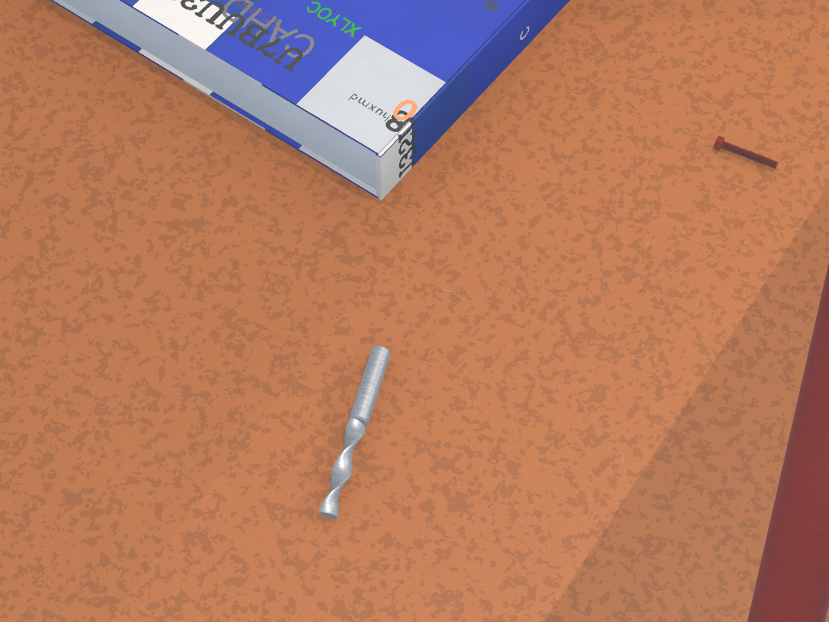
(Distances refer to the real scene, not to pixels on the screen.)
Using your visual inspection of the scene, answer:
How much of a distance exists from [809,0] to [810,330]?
0.474ft

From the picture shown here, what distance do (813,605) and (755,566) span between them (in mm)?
214

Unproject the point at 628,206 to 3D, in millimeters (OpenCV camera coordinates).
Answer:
(73, -36, 906)

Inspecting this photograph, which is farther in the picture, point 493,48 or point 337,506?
point 493,48

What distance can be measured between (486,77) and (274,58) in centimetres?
7.7

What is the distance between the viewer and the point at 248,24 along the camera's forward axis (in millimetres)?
917

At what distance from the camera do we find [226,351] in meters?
0.87

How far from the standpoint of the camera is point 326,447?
33.49 inches

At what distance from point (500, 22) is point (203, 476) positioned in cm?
19.6

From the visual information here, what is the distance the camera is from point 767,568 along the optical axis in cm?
61.0

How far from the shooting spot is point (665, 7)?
0.96m

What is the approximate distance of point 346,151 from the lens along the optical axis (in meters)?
0.90

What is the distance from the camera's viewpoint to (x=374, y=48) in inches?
35.89

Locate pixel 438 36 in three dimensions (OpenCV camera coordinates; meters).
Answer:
(0.008, -0.095, 0.915)

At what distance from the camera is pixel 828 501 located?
573 mm

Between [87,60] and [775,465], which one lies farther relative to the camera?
[87,60]

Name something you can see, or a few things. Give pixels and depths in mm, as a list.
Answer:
- bolt [743, 152]: 915 mm
